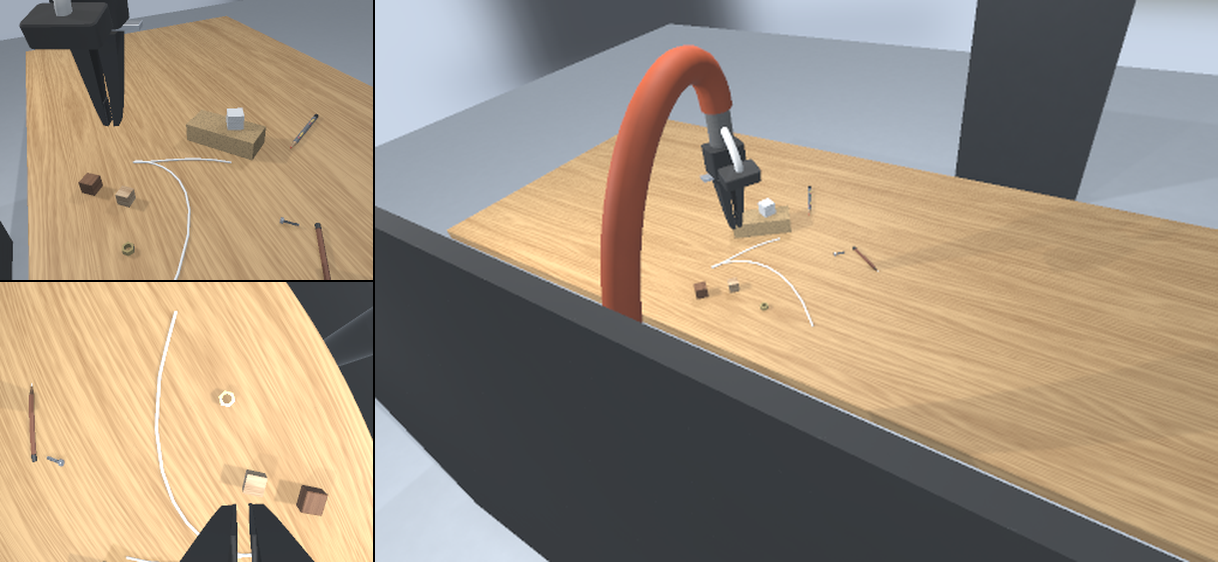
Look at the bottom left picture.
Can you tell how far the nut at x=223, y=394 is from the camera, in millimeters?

Roughly 287 mm from the viewpoint.

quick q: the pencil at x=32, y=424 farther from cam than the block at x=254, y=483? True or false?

true

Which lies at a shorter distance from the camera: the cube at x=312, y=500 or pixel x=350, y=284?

It's the cube at x=312, y=500.

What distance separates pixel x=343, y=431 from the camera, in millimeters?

Depth: 274 mm.

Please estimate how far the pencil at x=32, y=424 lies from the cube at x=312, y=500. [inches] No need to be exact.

That's roughly 15 in.

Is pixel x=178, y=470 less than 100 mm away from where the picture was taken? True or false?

false

